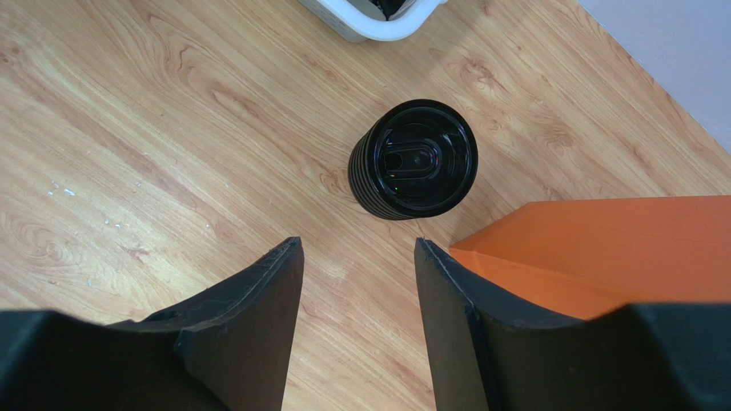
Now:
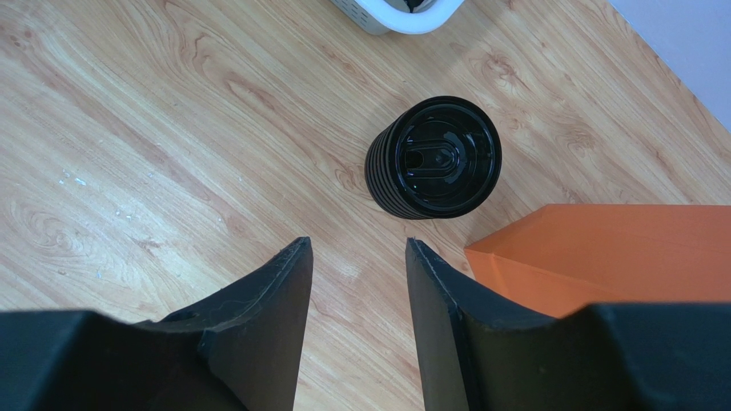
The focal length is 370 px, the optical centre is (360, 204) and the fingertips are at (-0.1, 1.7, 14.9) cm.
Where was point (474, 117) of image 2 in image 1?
[449, 119]
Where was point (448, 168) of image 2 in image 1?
[426, 169]
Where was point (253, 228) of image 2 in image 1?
[240, 233]
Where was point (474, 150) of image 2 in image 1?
[452, 151]
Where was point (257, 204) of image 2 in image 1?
[244, 210]
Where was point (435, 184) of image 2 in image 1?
[415, 185]
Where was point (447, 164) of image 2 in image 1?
[426, 165]
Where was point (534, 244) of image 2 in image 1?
[518, 241]
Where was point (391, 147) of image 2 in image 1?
[370, 150]
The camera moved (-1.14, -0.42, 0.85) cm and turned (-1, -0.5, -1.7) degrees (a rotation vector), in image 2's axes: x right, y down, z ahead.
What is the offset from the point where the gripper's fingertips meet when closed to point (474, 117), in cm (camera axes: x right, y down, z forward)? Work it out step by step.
In image 1: (449, 119)
Lens distortion: small
Without the rotation = (449, 119) rotated by (1, 0.5, 1.7) degrees = (455, 115)
Disparity in x = 455 - 474 = -19 px
Pixels from centre = 455 - 360 = 95 px
Depth = (focal length * move right - pixels from centre * move ahead) / disparity = (370 * (-1.14) - 95 * 0.85) / (-19) = (-421.8 - 80.75) / (-19) = -502.55 / (-19) = 26.4 cm
Right of the camera = (x - centre x) * depth / focal length = (474 - 360) * 26.4 / 370 = 8.1 cm
Down from the camera = (y - centre y) * depth / focal length = (117 - 204) * 26.4 / 370 = -6.2 cm
Offset = (right, down, depth) - fingertips = (8.1, -6.2, 26.4) - (-0.1, 1.7, 14.9) = (8.2, -7.9, 11.5) cm
Between the fingers? no
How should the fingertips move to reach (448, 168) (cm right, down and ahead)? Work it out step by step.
In image 1: (426, 169)
Lens distortion: small
Without the rotation = (426, 169) rotated by (1, 0.5, 1.7) degrees = (431, 164)
Disparity in x = 431 - 448 = -17 px
Pixels from centre = 431 - 360 = 71 px
Depth = (focal length * move right - pixels from centre * move ahead) / disparity = (370 * (-1.14) - 71 * 0.85) / (-17) = (-421.8 - 60.35) / (-17) = -482.15 / (-17) = 28.4 cm
Right of the camera = (x - centre x) * depth / focal length = (448 - 360) * 28.4 / 370 = 6.8 cm
Down from the camera = (y - centre y) * depth / focal length = (168 - 204) * 28.4 / 370 = -2.8 cm
Offset = (right, down, depth) - fingertips = (6.8, -2.8, 28.4) - (-0.1, 1.7, 14.9) = (6.9, -4.5, 13.5) cm
Between the fingers? no
